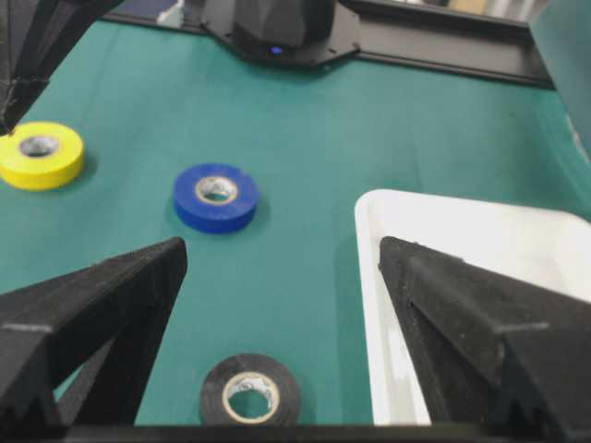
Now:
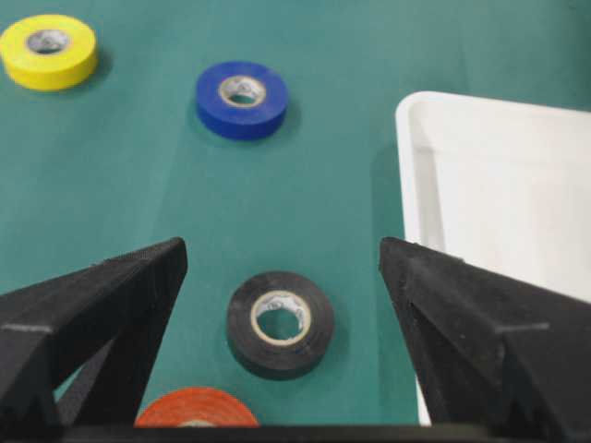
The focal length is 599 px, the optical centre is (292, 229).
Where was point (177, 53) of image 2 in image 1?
[157, 156]
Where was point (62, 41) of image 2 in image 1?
[52, 145]
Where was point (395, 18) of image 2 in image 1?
[354, 126]
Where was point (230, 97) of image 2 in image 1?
[205, 195]
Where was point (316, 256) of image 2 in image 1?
[284, 339]
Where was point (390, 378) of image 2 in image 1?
out of view
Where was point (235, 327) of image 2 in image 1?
[208, 407]
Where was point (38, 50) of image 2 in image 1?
[29, 153]
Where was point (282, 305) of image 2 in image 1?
[252, 387]
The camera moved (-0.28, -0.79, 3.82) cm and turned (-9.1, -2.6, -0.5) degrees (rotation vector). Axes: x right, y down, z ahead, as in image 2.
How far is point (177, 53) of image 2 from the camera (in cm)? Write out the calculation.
Match in image 1: (157, 156)
Lens distortion: small
With the camera's turn undone = (157, 156) rotated by (9.1, 2.6, 0.5) degrees = (182, 57)
Parallax in x = 182 - 177 = 5 px, too small to triangulate
Depth ≈ 51.3 cm
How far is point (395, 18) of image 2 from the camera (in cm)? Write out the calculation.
Match in image 1: (354, 126)
Lens distortion: small
With the camera's turn undone = (354, 126) rotated by (9.1, 2.6, 0.5) degrees = (386, 24)
Parallax in x = 386 - 395 = -9 px, too small to triangulate
Depth ≈ 58.8 cm
